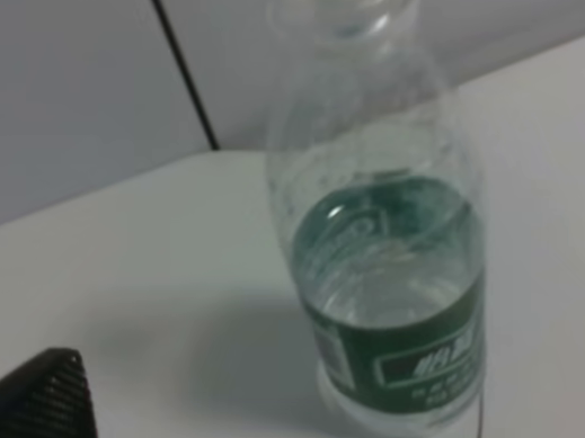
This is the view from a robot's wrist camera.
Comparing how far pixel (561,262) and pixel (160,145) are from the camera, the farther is pixel (160,145).
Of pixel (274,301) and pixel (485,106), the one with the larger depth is pixel (485,106).
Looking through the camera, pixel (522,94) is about 392 millimetres away.
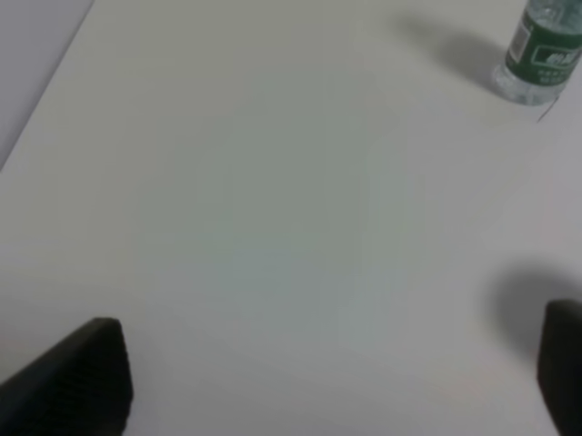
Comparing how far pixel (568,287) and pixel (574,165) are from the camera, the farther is pixel (574,165).
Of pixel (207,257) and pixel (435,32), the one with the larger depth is pixel (435,32).
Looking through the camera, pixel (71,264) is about 392 millimetres away.
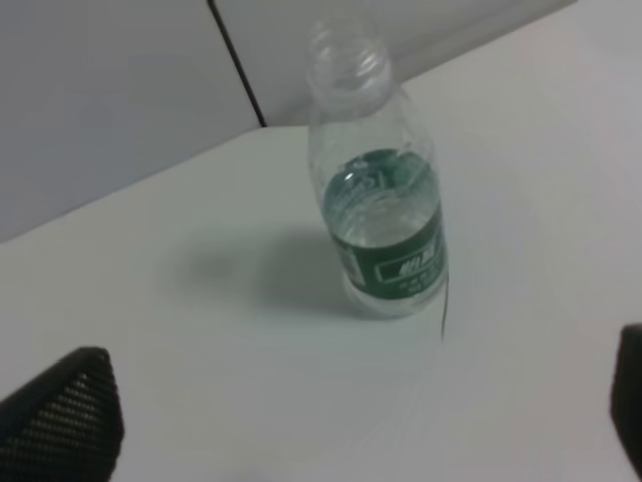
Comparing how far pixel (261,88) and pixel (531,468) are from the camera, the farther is pixel (261,88).
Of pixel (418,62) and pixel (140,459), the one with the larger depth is pixel (418,62).
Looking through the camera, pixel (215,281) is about 389 millimetres away.
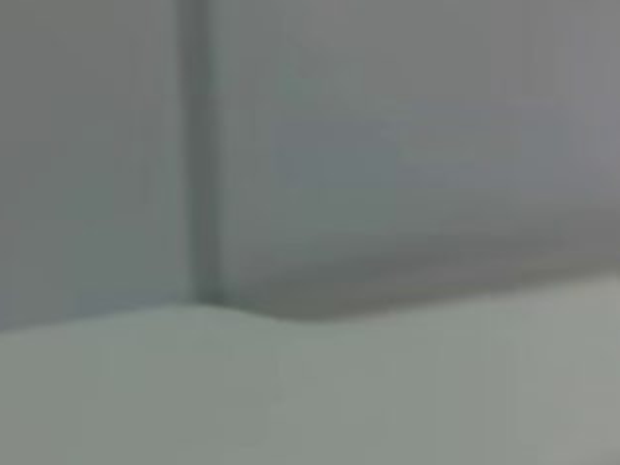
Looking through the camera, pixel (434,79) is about 525 millimetres away.
